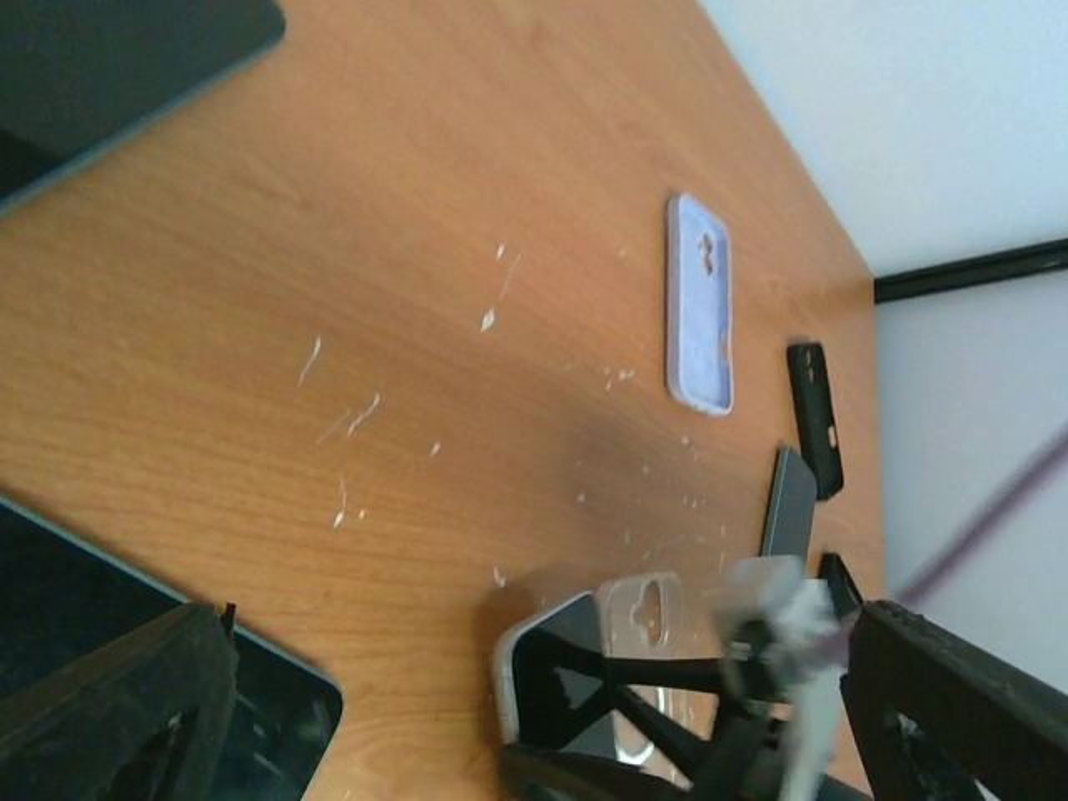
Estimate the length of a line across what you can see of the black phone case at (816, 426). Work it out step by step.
Real span ≈ 15.0 cm
Opposite edges: (803, 343), (828, 498)
Apparent span = √((828 − 803)² + (498 − 343)²) = 157 px
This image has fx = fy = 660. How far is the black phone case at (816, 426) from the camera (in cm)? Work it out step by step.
Distance from the camera = focal length × real span ÷ apparent span = 660 × 15.0 ÷ 157 = 63.1 cm
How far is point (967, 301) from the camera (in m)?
0.85
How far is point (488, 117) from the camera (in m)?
0.33
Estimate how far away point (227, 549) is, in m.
0.21
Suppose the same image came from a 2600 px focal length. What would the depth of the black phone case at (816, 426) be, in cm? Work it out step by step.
Distance from the camera = focal length × real span ÷ apparent span = 2600 × 15.0 ÷ 157 = 248.4 cm
